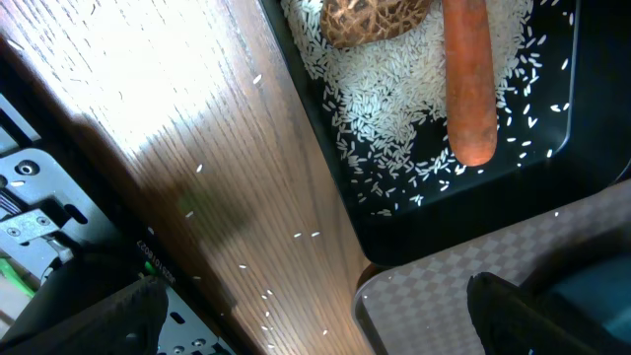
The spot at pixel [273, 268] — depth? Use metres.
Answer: 0.272 metres
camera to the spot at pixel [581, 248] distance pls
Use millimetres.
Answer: 305 millimetres
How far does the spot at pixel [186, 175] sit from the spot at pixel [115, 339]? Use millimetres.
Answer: 155 millimetres
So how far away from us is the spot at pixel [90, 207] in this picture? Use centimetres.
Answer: 18.7 centimetres
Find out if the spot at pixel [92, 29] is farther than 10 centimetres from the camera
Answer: Yes
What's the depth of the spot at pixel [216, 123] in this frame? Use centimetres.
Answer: 20.1 centimetres
